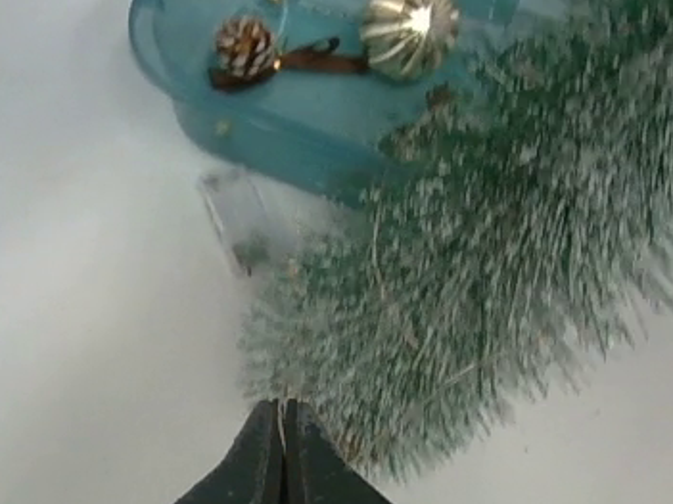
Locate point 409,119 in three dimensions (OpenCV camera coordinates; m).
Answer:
(0.055, -0.100, 0.593)

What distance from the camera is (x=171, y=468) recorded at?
418 mm

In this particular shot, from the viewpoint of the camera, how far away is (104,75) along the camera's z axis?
56.6 centimetres

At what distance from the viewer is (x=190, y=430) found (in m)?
0.43

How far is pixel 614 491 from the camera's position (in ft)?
1.51

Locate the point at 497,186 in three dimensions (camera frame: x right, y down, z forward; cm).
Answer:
(5.0, -2.0, 24.2)

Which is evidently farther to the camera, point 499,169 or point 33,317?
point 33,317

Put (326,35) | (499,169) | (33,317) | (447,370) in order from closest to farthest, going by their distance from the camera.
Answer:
1. (499,169)
2. (447,370)
3. (33,317)
4. (326,35)

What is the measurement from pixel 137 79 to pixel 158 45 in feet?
0.27

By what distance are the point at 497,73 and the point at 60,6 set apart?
456 millimetres

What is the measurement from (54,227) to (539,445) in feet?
1.13

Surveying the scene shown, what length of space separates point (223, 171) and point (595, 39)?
1.159ft

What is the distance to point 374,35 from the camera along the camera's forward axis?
22.55 inches

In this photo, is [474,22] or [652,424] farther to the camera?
[474,22]

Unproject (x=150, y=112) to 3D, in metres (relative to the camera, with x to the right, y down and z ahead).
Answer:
(-0.137, -0.102, 0.555)

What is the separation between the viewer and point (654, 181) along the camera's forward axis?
0.22 meters

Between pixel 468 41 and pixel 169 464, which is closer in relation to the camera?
pixel 169 464

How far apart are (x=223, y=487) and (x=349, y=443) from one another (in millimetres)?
283

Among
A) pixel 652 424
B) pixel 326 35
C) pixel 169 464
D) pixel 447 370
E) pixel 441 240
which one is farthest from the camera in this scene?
pixel 326 35

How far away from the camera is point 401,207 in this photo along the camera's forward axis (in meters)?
0.28

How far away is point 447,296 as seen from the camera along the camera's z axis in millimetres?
277

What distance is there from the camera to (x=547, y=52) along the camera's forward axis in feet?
0.75

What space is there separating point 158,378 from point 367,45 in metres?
0.30
